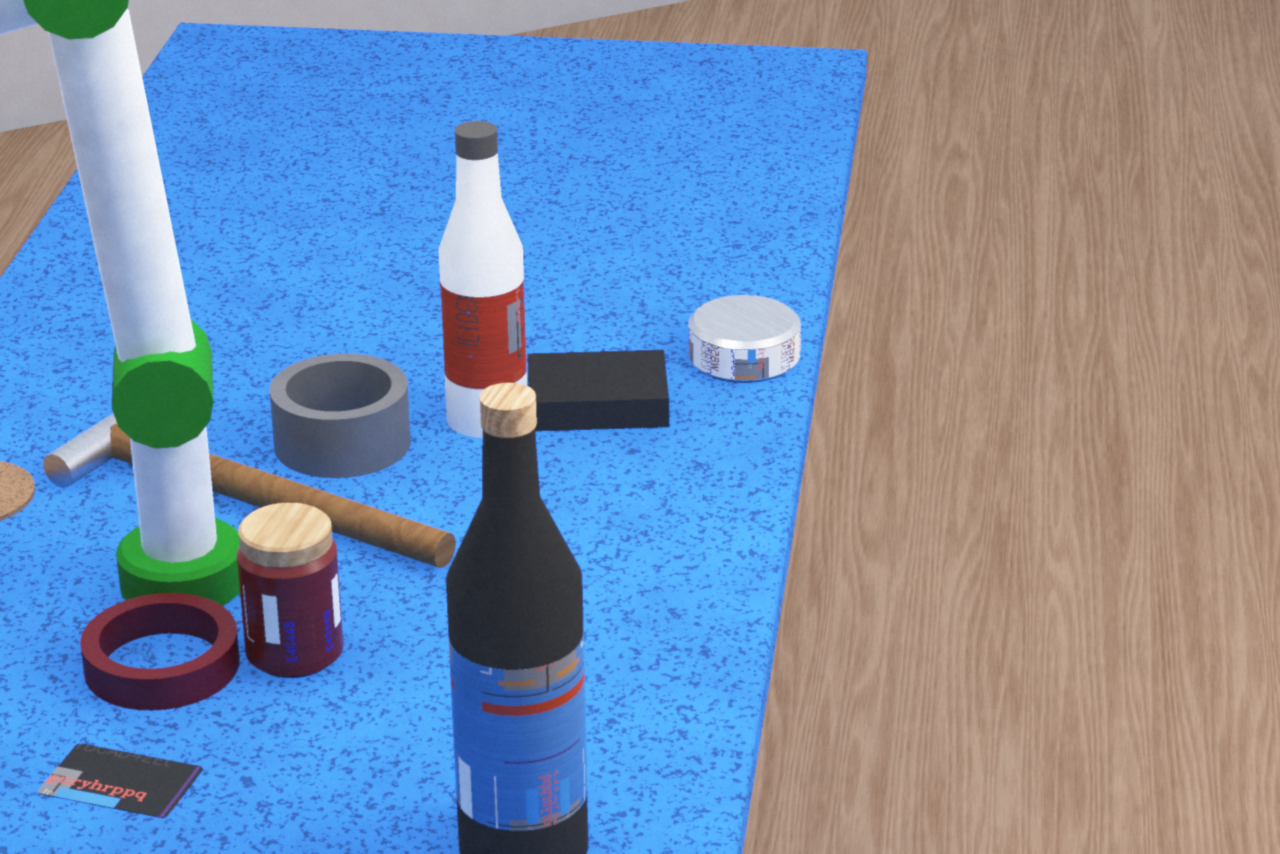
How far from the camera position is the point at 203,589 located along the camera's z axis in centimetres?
194.4

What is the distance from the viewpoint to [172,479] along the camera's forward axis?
1.919m

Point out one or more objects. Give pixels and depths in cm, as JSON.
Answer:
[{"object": "card", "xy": [121, 780], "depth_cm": 179.7}, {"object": "can", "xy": [744, 338], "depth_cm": 221.6}]

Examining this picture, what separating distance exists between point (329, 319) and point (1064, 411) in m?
1.570

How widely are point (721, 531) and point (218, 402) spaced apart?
0.416m

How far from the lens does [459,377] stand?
214.1 cm

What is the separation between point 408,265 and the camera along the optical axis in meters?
2.407

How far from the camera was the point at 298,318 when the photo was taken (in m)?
2.327

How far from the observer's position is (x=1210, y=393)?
372.7 cm

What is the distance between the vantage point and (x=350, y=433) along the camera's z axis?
6.872 ft

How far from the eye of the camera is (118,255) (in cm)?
183.8

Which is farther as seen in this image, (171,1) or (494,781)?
(171,1)

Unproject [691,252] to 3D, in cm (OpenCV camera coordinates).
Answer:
(4.2, -14.3, 242.3)

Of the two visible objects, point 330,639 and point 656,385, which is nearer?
point 330,639

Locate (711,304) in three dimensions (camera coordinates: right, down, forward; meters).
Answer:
(0.055, -0.094, 2.265)

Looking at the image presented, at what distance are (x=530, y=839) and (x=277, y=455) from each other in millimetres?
533

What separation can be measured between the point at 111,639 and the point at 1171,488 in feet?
6.177

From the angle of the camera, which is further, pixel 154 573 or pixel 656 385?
pixel 656 385
